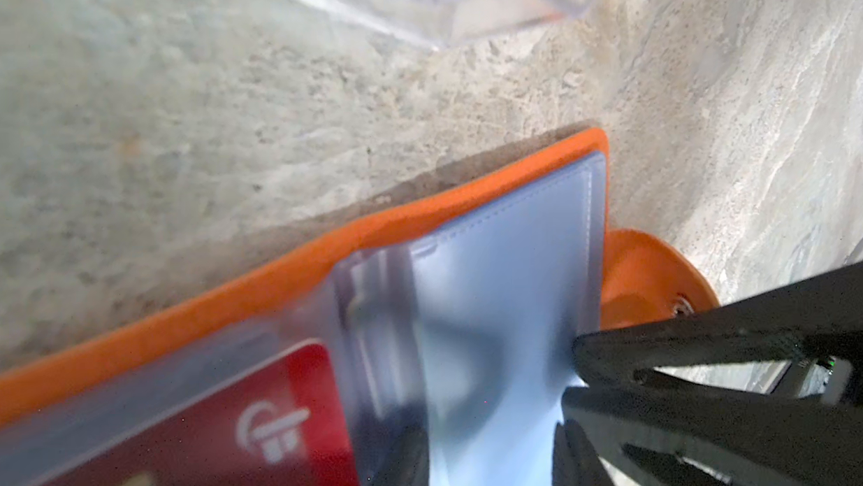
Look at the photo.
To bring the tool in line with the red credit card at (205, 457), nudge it left.
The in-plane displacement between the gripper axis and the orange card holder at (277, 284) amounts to 0.03 metres left and 0.04 metres up.
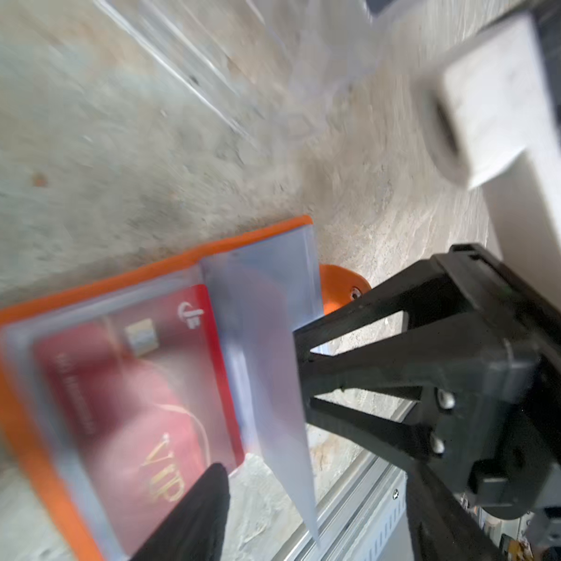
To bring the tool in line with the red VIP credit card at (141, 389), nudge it left.
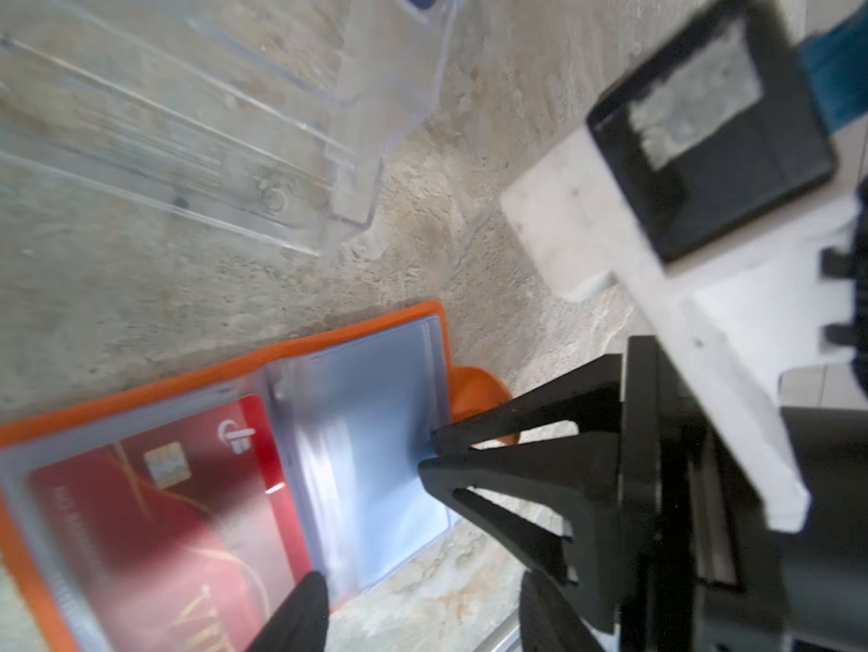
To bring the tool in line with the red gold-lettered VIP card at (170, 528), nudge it left.
